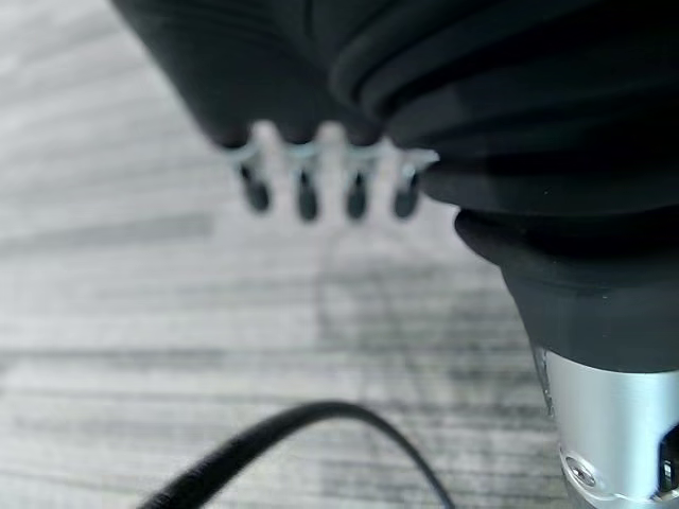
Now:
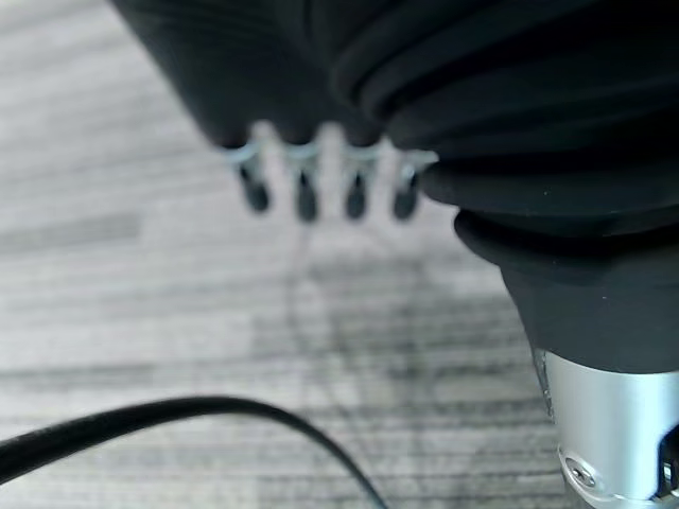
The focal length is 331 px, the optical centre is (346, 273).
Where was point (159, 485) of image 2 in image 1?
hidden
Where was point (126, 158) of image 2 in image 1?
[197, 159]
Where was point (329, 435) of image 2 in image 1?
[389, 427]
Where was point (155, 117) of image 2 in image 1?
hidden
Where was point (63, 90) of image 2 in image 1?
[137, 93]
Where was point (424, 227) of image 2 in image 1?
hidden
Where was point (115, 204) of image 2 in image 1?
[187, 202]
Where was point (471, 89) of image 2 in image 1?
on the gripper
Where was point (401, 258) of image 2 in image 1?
[462, 260]
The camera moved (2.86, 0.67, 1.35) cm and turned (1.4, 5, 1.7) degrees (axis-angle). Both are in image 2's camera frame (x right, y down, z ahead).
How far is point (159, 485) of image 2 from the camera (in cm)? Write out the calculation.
In image 1: hidden, so can't triangulate
Estimated depth ≈ 27.7 cm
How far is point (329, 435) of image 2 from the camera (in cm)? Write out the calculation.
In image 1: (389, 427)
Lens distortion: small
With the camera's turn undone = (389, 427) rotated by (-1.4, -5, -1.7) degrees = (365, 435)
Disparity in x = 365 - 329 = 36 px
Pixels from centre = 365 - 346 = 19 px
Depth = (focal length * move right - pixels from centre * move ahead) / disparity = (331 * 2.86 - 19 * 1.35) / 36 = (946.66 - 25.65) / 36 = 921.01 / 36 = 25.6 cm
